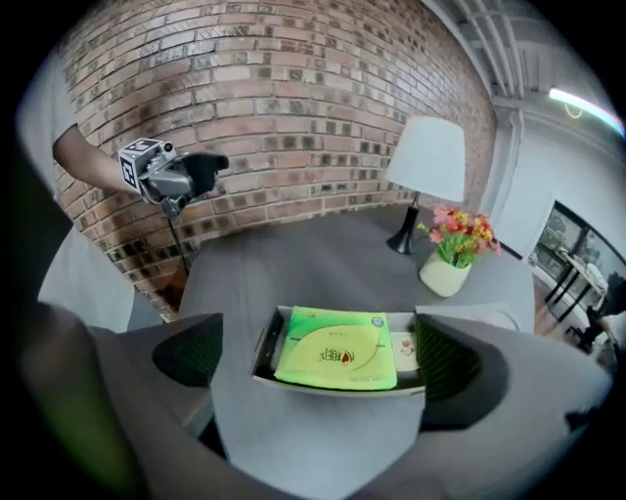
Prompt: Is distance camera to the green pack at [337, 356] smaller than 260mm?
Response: Yep.

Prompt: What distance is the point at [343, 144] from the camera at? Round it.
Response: 20in.

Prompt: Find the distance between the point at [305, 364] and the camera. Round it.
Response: 5in.

